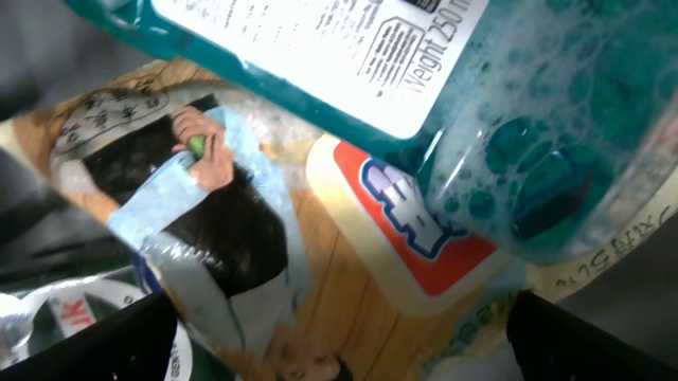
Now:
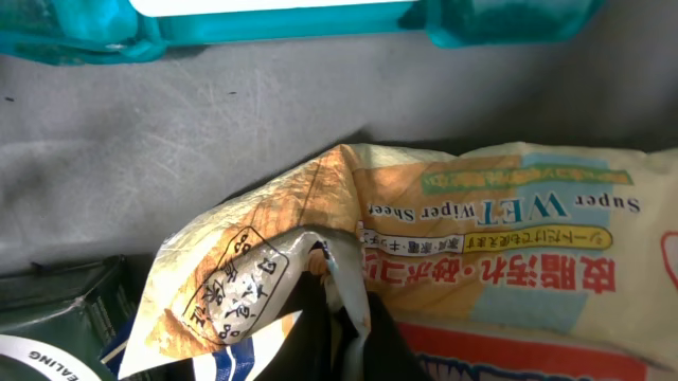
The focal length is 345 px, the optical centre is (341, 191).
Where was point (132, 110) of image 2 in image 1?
hidden
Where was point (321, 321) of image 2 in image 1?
on the gripper
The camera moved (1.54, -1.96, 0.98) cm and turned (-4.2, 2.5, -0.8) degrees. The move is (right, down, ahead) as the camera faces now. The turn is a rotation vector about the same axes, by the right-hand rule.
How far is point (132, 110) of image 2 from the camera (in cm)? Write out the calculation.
Same point in image 1: hidden, so can't triangulate
Depth by eye ≈ 12.8 cm
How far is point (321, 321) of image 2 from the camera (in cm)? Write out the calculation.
Same point in image 1: it moves with the camera, so can't triangulate
Depth by eye ≈ 7.8 cm
